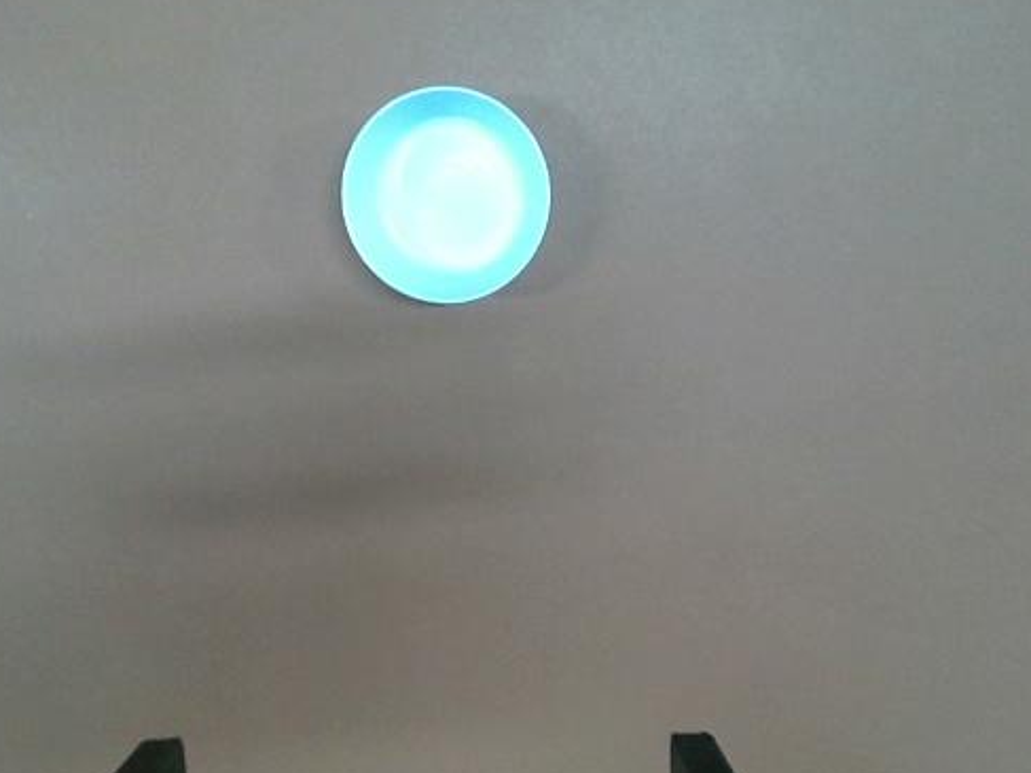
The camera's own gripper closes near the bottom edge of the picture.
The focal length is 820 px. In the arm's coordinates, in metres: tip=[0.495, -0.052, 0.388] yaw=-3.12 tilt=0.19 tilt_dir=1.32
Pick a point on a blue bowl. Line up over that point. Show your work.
Blue bowl: at (447, 172)
Going straight down, the gripper lands at: (492, 361)
Offset right in the image ≈ -0.026 m
Offset up in the image ≈ 0.119 m
Image right, in the arm's axes = (cos(yaw), sin(yaw)) = (cos(-3.12), sin(-3.12)) = (-1.000, -0.022)
Image up, in the arm's axes = (-sin(yaw), cos(yaw)) = (0.022, -1.000)
Move = offset right × image right + offset up × image up = -0.026 × (-1.000, -0.022) + 0.119 × (0.022, -1.000) = (0.029, -0.118) m
Target = tip + move = (0.495, -0.052) + (0.029, -0.118) = (0.524, -0.170) m
Length of the move = √(0.029² + (-0.118)²) = 0.122 m
Lined up already (within 0.02 m)? 0.122 ≥ 0.02, so no
